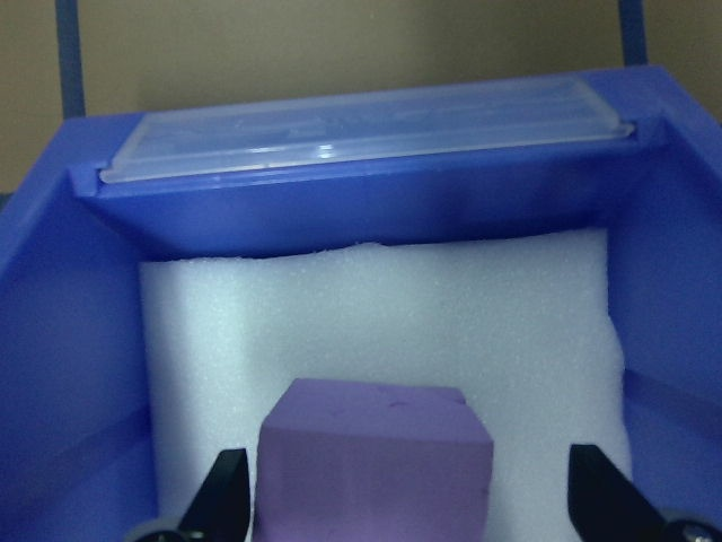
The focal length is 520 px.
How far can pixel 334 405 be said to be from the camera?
0.506ft

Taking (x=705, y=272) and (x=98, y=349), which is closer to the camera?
(x=705, y=272)

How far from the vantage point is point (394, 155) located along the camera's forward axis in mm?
155

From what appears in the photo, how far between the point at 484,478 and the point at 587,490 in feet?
0.09

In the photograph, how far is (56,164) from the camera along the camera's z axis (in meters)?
0.16

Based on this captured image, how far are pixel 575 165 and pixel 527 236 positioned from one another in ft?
0.12

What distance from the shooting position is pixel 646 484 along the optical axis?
17.7cm

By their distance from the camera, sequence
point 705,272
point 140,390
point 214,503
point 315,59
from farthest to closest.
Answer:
point 315,59 > point 140,390 > point 705,272 > point 214,503

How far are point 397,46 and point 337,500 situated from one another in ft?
0.59

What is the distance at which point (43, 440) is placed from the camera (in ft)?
0.45

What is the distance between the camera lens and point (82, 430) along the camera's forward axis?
153 millimetres

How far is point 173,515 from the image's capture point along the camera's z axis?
0.19 m

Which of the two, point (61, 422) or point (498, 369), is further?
point (498, 369)

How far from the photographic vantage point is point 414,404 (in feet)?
0.53

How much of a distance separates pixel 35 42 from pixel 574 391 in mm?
265

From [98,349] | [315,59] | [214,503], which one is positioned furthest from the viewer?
[315,59]

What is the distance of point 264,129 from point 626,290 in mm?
133

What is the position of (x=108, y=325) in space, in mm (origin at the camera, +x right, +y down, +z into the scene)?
(-83, 18, 169)

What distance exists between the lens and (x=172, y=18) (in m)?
0.23

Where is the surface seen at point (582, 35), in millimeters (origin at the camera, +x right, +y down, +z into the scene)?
(92, -99, 220)

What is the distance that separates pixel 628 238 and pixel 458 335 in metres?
0.07

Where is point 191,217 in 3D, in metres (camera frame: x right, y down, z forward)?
(-0.057, -0.018, 0.170)

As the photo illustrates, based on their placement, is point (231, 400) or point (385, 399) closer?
point (385, 399)
